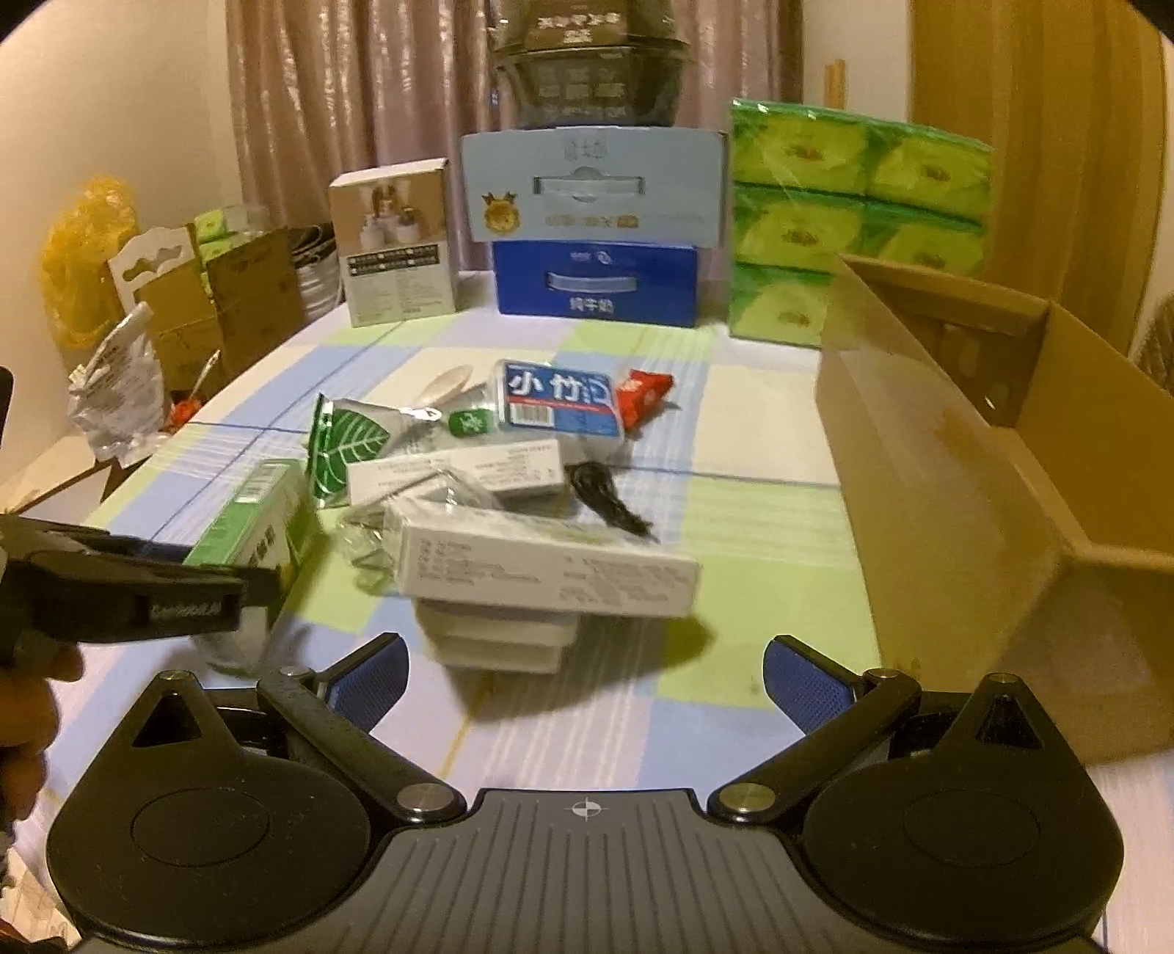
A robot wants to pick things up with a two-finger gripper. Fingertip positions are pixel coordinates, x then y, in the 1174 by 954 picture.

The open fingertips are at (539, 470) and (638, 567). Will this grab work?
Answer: No

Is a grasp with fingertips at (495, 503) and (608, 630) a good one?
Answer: Yes

